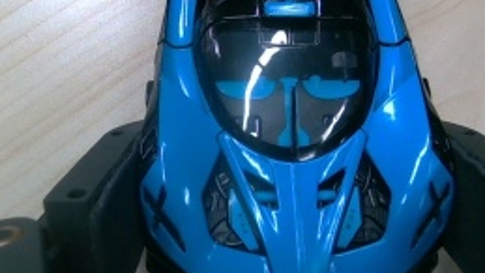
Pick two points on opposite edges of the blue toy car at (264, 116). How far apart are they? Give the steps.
Physical span ≈ 6.0 cm
Endpoints: (146, 116), (437, 116)
Span in the image = 437 - 146 = 291 px
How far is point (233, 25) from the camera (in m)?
0.09
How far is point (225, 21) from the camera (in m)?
0.09
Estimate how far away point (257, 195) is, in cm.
7.6
